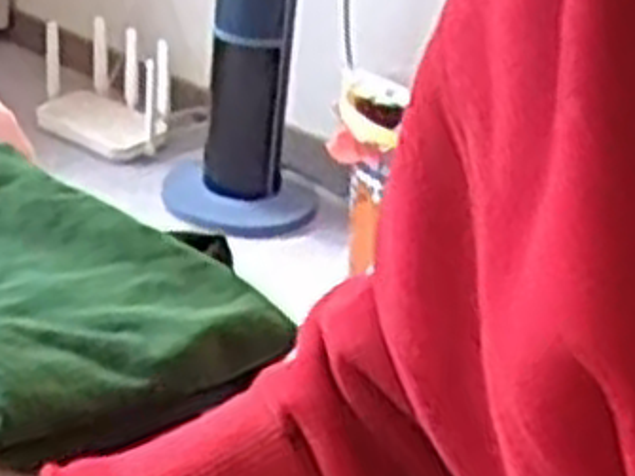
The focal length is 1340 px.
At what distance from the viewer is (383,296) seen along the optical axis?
1.106 feet

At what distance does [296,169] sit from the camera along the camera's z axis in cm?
202.7

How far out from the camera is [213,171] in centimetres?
195.0

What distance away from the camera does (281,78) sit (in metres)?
1.951

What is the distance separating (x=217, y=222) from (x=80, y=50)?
0.633 m

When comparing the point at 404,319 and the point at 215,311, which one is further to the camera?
the point at 215,311

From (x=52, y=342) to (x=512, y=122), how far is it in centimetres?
24.4

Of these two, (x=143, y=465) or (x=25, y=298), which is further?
(x=25, y=298)

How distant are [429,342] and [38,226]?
277 millimetres

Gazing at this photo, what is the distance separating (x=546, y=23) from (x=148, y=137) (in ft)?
6.246

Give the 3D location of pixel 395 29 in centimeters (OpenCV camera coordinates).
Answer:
(12.3, -33.1, 212.0)

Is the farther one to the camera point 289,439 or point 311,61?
point 311,61

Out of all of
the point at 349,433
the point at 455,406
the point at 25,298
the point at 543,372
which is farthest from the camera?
the point at 25,298

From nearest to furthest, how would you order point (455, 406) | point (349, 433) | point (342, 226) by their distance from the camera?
point (455, 406) < point (349, 433) < point (342, 226)

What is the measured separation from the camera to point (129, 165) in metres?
2.099

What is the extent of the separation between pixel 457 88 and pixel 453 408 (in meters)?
0.087

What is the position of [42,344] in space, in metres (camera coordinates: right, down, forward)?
(-0.095, 0.036, 0.462)

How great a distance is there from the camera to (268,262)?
193.6cm

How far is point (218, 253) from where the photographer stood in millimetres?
576

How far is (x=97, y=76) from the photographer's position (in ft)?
7.582

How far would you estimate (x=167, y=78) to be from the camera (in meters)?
2.136

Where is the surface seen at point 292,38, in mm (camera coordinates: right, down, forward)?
(-36, -293, 1962)
